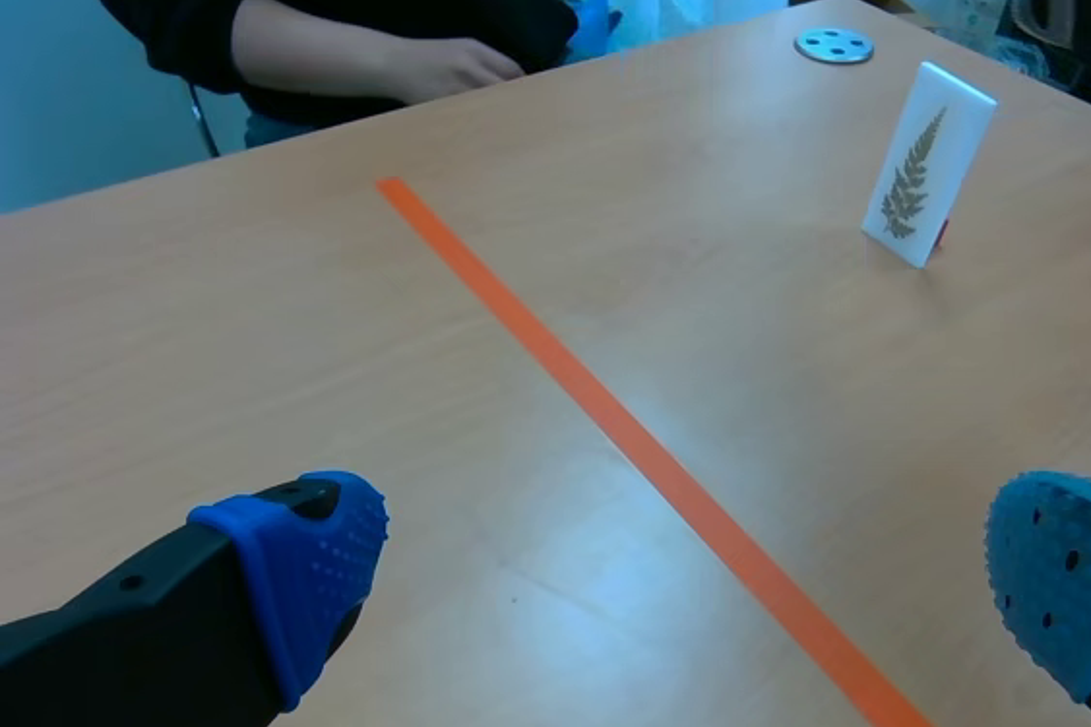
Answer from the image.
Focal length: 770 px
Please estimate the real-world length of the card, taking its longest visible dimension.
I'd guess 0.111 m.
Before I do anything, I need to know how wide the card is.
It's about 0.054 m across.
How far away from the viewer does the card sit?
About 0.478 m from the camera.
